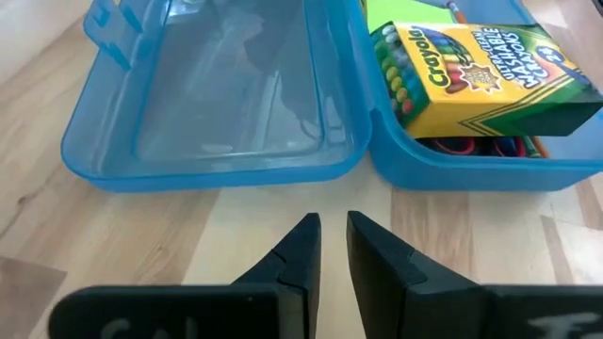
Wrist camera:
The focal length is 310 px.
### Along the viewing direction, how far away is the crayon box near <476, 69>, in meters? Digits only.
0.15

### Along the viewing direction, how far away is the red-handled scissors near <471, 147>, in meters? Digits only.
0.17

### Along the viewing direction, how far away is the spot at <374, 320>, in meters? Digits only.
0.08

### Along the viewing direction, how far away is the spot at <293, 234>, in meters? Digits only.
0.08

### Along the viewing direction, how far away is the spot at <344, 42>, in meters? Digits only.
0.19

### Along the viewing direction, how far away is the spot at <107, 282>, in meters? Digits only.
0.12

